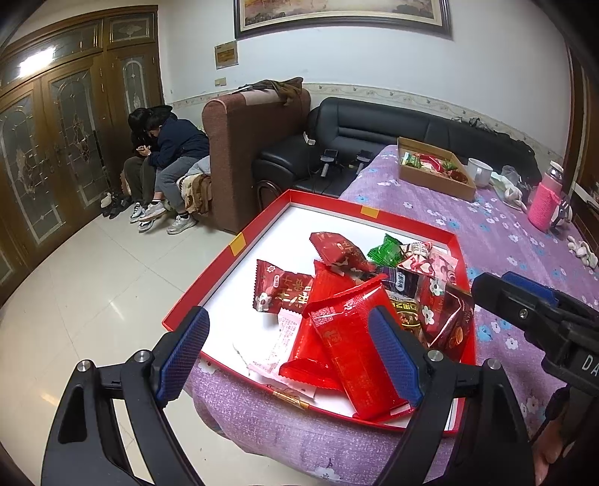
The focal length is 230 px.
The camera depth at the red tray at (210, 284) is 0.2 m.
The long red packets at (352, 337) lie at a distance from point (459, 110) of about 1.9 m.
The distance from the camera to point (173, 75) is 2.1 m.
From where the picture was taken, point (358, 94) is about 1.5 m away.
Point (211, 185) lies at roughly 1.4 m from the camera.
Point (459, 110) lies at roughly 1.1 m from the camera.
The camera depth at point (328, 101) is 1.5 m.
